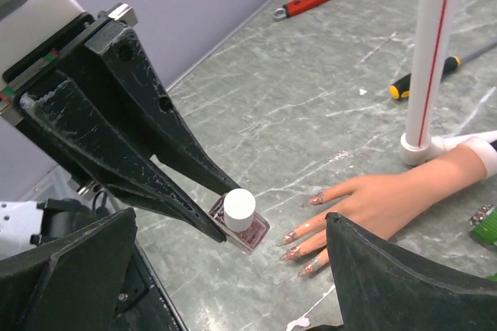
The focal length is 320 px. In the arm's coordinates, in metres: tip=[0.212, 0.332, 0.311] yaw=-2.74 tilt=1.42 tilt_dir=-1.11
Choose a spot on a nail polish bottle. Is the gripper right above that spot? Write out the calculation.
Nail polish bottle: at (245, 226)
Going straight down, the gripper lands at: (232, 221)
Gap right in the picture ≈ -0.001 m
Gap up in the picture ≈ 0.004 m
Picture right, in the arm's axes = (cos(yaw), sin(yaw)) = (cos(-2.74), sin(-2.74)) = (-0.920, -0.391)
Picture up, in the arm's axes = (-sin(yaw), cos(yaw)) = (0.391, -0.920)
Move = gap right × picture right + gap up × picture up = -0.001 × (-0.920, -0.391) + 0.004 × (0.391, -0.920) = (0.002, -0.003) m
Target = tip + move = (0.212, 0.332) + (0.002, -0.003) = (0.214, 0.329) m
Distance to move = √(0.002² + (-0.003)²) = 0.004 m
Lined up (within 0.02 m)? 0.004 < 0.02, so yes
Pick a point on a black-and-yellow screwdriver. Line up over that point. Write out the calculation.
Black-and-yellow screwdriver: at (400, 88)
Going straight down, the gripper lands at: (232, 221)
Gap right in the picture ≈ 0.145 m
Gap up in the picture ≈ 0.288 m
Picture right, in the arm's axes = (cos(yaw), sin(yaw)) = (cos(-2.74), sin(-2.74)) = (-0.920, -0.391)
Picture up, in the arm's axes = (-sin(yaw), cos(yaw)) = (0.391, -0.920)
Move = gap right × picture right + gap up × picture up = 0.145 × (-0.920, -0.391) + 0.288 × (0.391, -0.920) = (-0.021, -0.322) m
Target = tip + move = (0.212, 0.332) + (-0.021, -0.322) = (0.191, 0.010) m
Distance to move = √((-0.021)² + (-0.322)²) = 0.323 m
Lined up to begin with (within 0.02 m)? 0.323 ≥ 0.02, so no
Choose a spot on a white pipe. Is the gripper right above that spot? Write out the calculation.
White pipe: at (426, 61)
Going straight down, the gripper lands at: (232, 221)
Gap right in the picture ≈ 0.136 m
Gap up in the picture ≈ 0.168 m
Picture right, in the arm's axes = (cos(yaw), sin(yaw)) = (cos(-2.74), sin(-2.74)) = (-0.920, -0.391)
Picture up, in the arm's axes = (-sin(yaw), cos(yaw)) = (0.391, -0.920)
Move = gap right × picture right + gap up × picture up = 0.136 × (-0.920, -0.391) + 0.168 × (0.391, -0.920) = (-0.059, -0.208) m
Target = tip + move = (0.212, 0.332) + (-0.059, -0.208) = (0.153, 0.124) m
Distance to move = √((-0.059)² + (-0.208)²) = 0.216 m
Lined up (within 0.02 m)? 0.216 ≥ 0.02, so no
